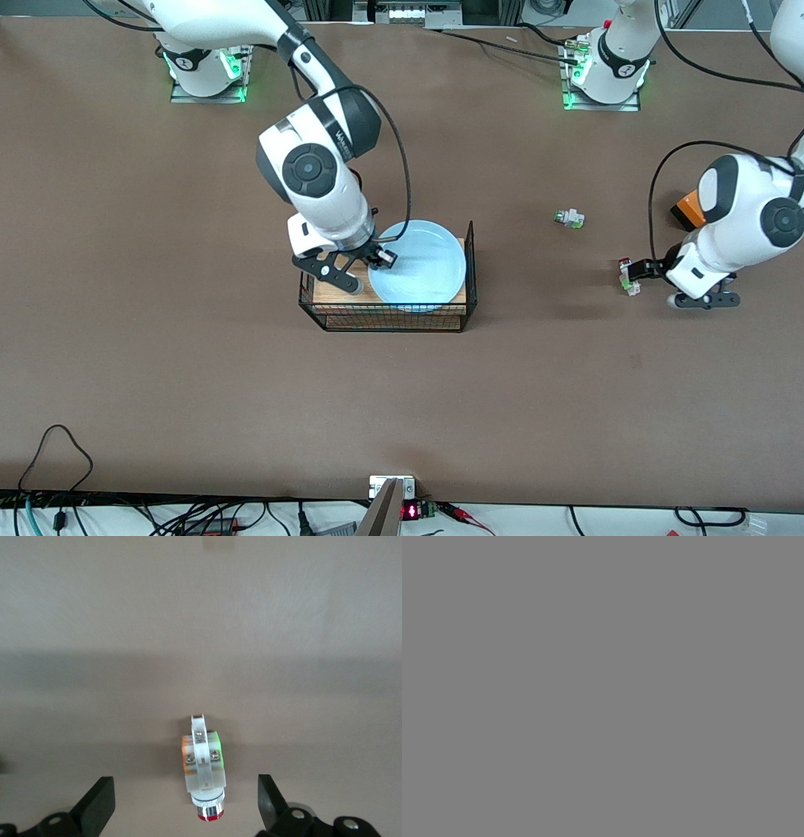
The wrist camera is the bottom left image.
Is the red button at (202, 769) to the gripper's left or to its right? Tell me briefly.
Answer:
Hmm, right.
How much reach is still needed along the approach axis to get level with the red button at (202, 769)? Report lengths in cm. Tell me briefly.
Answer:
1.4 cm from the fingertips.
